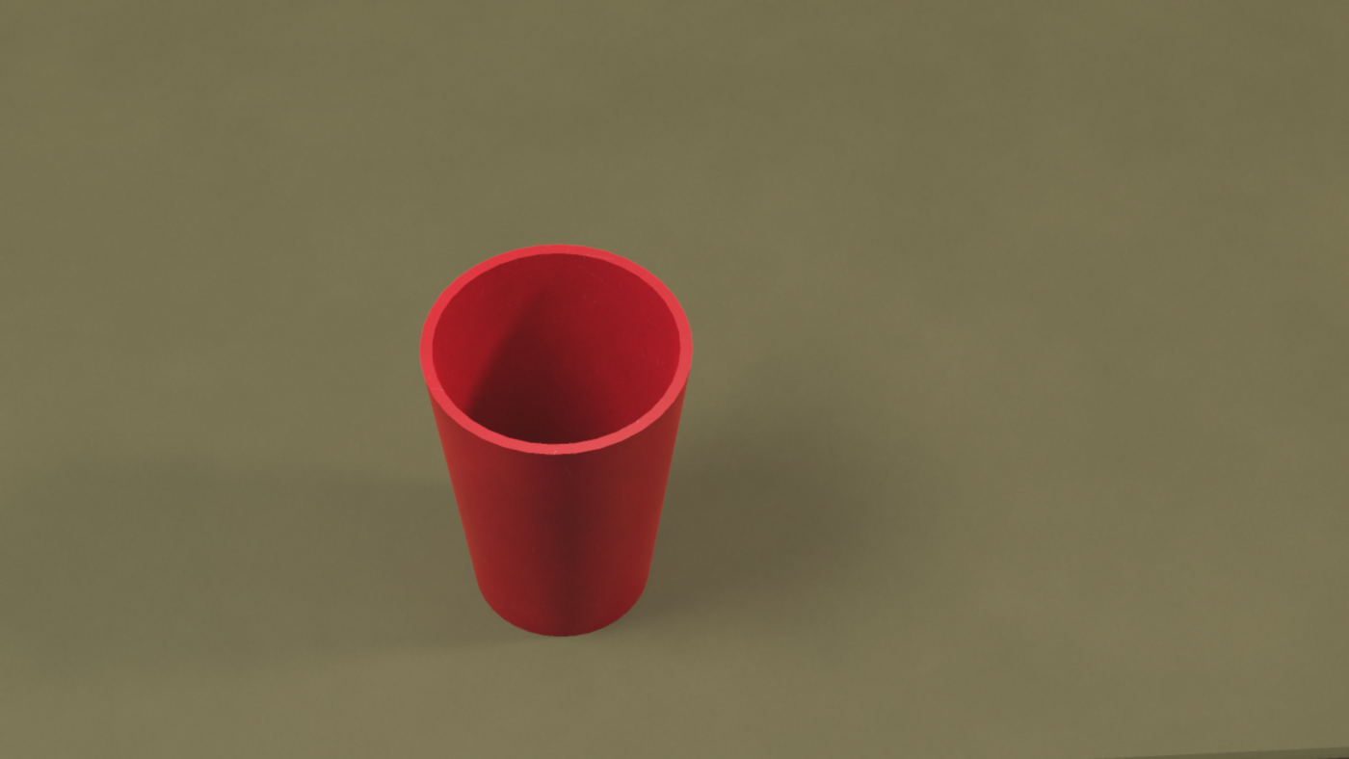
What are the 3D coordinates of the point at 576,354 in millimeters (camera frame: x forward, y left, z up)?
(814, 26, 7)

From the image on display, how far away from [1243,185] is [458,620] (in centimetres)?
28.3

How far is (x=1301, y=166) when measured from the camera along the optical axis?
0.940m

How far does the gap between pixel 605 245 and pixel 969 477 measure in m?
0.134

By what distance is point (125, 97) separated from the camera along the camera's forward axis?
952 mm

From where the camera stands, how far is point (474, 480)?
0.772 m

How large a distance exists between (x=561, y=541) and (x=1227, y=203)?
0.859 feet

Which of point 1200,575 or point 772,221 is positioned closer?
point 1200,575

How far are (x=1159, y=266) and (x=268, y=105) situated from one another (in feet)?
0.909

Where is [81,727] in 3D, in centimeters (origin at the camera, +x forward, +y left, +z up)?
(80.7, 15.6, -9.1)

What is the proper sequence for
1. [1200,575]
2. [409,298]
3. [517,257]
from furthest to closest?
[409,298] → [1200,575] → [517,257]

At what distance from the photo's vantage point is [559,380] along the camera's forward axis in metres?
0.821

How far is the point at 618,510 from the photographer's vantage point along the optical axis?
779 millimetres

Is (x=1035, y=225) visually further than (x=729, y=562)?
Yes

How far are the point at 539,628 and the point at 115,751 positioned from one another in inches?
4.56

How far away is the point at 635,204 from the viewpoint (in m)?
0.926

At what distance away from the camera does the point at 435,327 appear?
30.42 inches

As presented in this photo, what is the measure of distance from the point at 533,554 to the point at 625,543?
25 mm

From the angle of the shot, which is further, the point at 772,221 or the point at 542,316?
the point at 772,221

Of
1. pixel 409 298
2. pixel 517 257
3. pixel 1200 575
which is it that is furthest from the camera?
pixel 409 298

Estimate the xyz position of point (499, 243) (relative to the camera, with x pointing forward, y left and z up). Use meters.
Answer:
(0.916, 0.052, 0.041)

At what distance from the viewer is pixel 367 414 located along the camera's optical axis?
87.4 cm

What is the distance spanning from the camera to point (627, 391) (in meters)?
0.814
